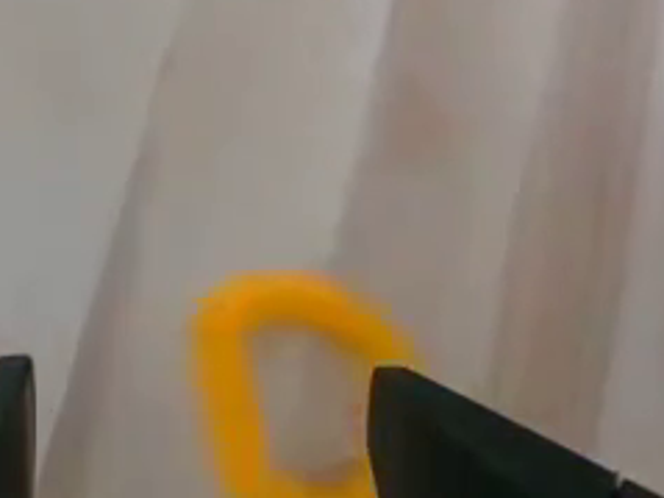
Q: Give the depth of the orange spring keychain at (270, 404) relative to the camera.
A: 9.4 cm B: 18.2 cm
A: B: 18.2 cm
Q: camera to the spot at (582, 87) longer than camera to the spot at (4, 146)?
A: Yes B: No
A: A: Yes
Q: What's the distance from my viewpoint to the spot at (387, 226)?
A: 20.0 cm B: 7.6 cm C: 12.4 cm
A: A: 20.0 cm
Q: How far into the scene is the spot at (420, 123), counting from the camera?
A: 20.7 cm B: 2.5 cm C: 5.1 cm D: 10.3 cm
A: A: 20.7 cm
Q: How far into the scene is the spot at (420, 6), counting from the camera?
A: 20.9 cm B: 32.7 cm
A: A: 20.9 cm
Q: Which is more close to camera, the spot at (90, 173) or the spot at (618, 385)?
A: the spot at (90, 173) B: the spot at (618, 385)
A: A: the spot at (90, 173)
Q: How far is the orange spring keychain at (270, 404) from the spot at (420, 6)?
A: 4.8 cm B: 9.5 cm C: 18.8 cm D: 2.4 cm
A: B: 9.5 cm
